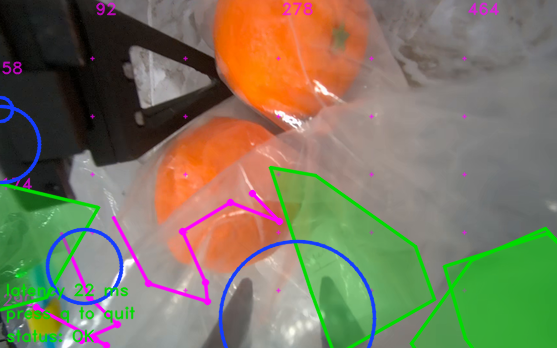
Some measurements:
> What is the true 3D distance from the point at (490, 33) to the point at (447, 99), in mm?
37 millimeters.
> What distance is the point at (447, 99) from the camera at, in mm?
116 millimeters.
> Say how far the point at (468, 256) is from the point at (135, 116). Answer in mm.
176 millimeters.
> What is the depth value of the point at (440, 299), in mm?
115 millimeters.
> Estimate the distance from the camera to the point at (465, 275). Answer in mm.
111 millimeters.
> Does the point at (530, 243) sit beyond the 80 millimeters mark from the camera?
Yes.
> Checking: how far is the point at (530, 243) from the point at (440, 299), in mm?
49 millimeters.
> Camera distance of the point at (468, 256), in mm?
110 millimeters.
